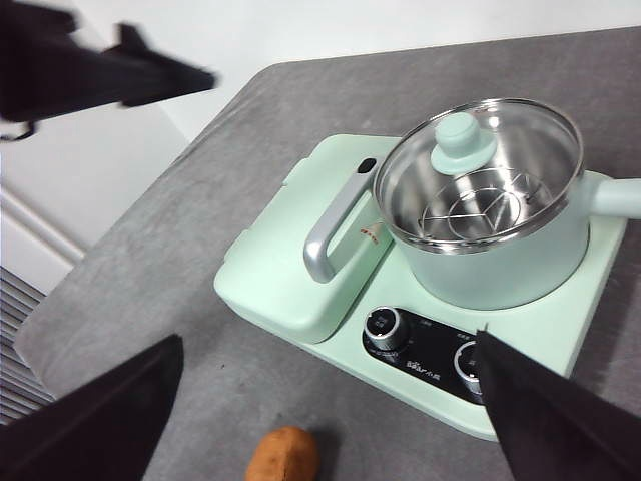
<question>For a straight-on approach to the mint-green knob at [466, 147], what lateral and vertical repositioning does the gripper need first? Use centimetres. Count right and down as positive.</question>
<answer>9.8, -1.6</answer>
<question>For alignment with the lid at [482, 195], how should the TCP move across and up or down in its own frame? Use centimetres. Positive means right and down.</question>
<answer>13.6, 3.8</answer>
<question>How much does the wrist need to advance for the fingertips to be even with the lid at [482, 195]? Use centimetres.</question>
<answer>28.4</answer>
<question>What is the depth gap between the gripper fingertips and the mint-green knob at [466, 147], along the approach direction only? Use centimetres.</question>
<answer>22.2</answer>
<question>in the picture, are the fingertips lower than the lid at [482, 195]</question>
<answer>yes</answer>
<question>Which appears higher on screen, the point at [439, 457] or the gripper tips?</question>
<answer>the gripper tips</answer>
